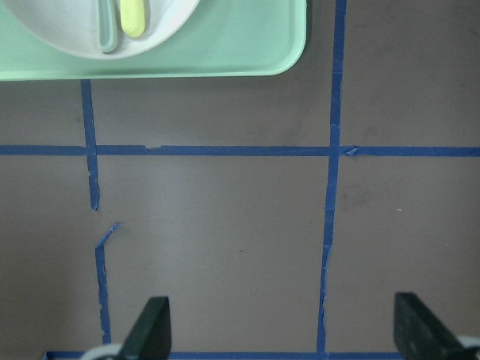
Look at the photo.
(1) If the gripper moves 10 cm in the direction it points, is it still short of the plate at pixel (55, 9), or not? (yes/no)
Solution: Yes
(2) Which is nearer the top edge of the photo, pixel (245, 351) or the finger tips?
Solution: The finger tips
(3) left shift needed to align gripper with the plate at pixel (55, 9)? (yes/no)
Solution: Yes
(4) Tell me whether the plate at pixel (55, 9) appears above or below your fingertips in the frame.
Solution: Above
